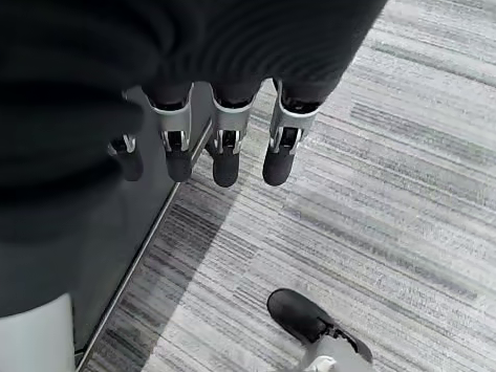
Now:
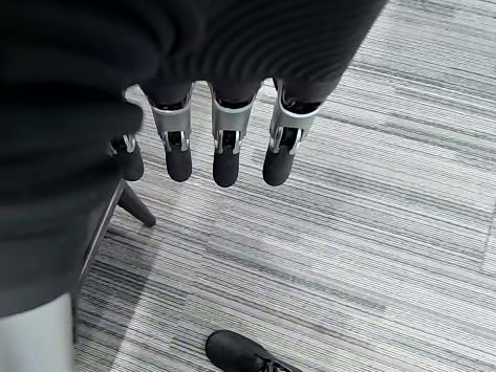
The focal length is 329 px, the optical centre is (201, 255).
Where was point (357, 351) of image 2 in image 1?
[432, 336]
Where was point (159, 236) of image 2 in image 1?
[238, 188]
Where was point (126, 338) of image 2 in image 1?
[193, 280]
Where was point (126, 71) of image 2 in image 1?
on the gripper
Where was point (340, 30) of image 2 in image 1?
on the gripper
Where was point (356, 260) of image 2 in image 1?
[452, 239]
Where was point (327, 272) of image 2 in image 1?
[415, 248]
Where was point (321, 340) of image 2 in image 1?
[393, 317]
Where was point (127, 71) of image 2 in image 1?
on the gripper
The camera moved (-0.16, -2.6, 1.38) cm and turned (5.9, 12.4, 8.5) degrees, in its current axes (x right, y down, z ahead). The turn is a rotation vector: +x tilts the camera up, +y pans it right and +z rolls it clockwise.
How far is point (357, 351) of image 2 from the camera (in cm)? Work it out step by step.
Same point in image 1: (432, 336)
Lens distortion: small
With the camera's turn undone = (432, 336) rotated by (-5.9, -12.4, -8.5) degrees = (353, 334)
Parallax in y = 334 - 351 = -17 px
Pixels from centre = 334 - 255 = 79 px
Depth = (focal length * move down - pixels from centre * move ahead) / parallax = (329 * (-2.6) - 79 * 1.38) / (-17) = (-855.4 - 109.02) / (-17) = -964.42 / (-17) = 56.7 cm
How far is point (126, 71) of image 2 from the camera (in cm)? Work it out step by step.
Same point in image 1: it moves with the camera, so can't triangulate
Estimated depth ≈ 6.1 cm
